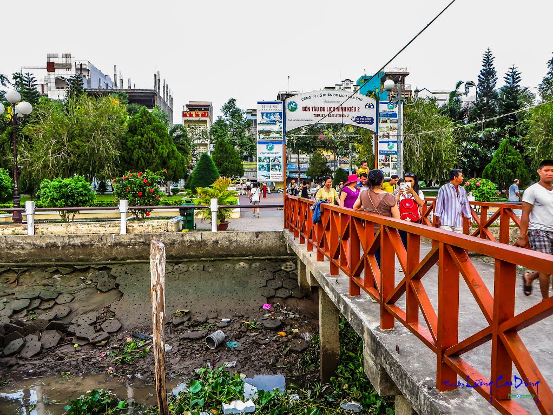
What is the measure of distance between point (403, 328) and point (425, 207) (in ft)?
13.7

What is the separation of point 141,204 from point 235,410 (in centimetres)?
753

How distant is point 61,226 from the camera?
34.7 feet

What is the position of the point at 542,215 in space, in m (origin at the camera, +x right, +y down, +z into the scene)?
(2.53, 0.07, 3.64)

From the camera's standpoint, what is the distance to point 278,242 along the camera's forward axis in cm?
1041

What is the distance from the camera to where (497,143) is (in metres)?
35.0

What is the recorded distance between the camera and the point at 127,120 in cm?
2904

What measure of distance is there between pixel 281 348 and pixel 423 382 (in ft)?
16.9

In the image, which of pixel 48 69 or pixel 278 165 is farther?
pixel 48 69

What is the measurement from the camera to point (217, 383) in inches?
232

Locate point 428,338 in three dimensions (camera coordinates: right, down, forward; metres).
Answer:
(0.96, 0.83, 2.43)

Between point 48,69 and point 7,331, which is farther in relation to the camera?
point 48,69

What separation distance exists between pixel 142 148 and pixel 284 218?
18.9m

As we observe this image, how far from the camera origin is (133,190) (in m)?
11.1

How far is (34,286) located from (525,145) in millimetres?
27603

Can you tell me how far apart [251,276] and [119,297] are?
3.20 metres

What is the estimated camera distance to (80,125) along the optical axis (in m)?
22.7

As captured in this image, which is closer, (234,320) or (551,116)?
(234,320)

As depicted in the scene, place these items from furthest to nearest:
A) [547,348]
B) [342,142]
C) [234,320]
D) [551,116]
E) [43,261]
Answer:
[342,142] → [551,116] → [43,261] → [234,320] → [547,348]

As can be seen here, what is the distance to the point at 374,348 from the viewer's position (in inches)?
123

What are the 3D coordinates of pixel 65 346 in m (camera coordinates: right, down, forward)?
(-4.15, 2.72, 7.54)

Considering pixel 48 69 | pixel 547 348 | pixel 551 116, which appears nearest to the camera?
pixel 547 348

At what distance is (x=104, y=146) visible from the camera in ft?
74.5
